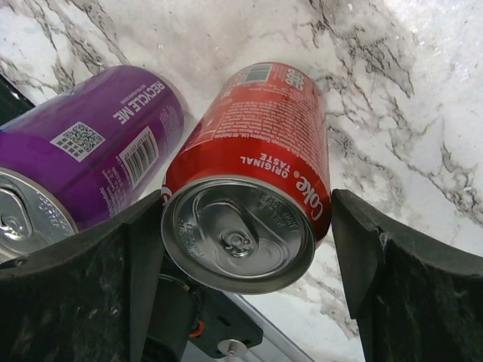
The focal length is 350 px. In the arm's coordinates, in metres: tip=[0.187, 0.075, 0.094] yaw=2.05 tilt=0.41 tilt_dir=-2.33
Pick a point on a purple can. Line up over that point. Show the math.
Purple can: at (69, 163)
Spot straight below the gripper: (250, 194)
Error right in the image ≈ -0.066 m
Error up in the image ≈ 0.020 m
Image right, in the arm's axes = (cos(yaw), sin(yaw)) = (cos(2.05), sin(2.05)) = (-0.461, 0.887)
Image up, in the arm's axes = (-sin(yaw), cos(yaw)) = (-0.887, -0.461)
Move = error right × image right + error up × image up = -0.066 × (-0.461, 0.887) + 0.020 × (-0.887, -0.461) = (0.013, -0.068) m
Goal = tip + move = (0.187, 0.075) + (0.013, -0.068) = (0.200, 0.007) m
Length of the move = √(0.013² + (-0.068)²) = 0.069 m
Already lined up (within 0.02 m)? 0.069 ≥ 0.02, so no
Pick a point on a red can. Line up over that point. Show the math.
Red can: at (248, 214)
Spot straight below the gripper: (250, 194)
Error right in the image ≈ 0.004 m
Error up in the image ≈ 0.012 m, ignoring height (the point only appears below the landing spot because of the viewpoint)
Image right, in the arm's axes = (cos(yaw), sin(yaw)) = (cos(2.05), sin(2.05)) = (-0.461, 0.887)
Image up, in the arm's axes = (-sin(yaw), cos(yaw)) = (-0.887, -0.461)
Move = error right × image right + error up × image up = 0.004 × (-0.461, 0.887) + 0.012 × (-0.887, -0.461) = (-0.012, -0.002) m
Goal = tip + move = (0.187, 0.075) + (-0.012, -0.002) = (0.175, 0.073) m
Length of the move = √((-0.012)² + (-0.002)²) = 0.012 m
Already lined up (within 0.02 m)? 0.012 < 0.02, so yes
